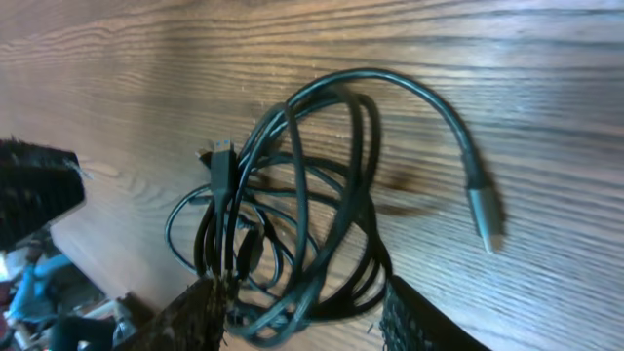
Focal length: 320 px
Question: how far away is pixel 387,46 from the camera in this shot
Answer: About 146 millimetres

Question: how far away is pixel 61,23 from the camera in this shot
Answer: About 373 millimetres

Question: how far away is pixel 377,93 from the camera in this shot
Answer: About 155 millimetres

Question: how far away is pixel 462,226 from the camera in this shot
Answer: About 145 millimetres

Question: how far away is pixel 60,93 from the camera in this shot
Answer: About 436 millimetres

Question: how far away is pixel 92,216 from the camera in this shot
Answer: About 490 millimetres

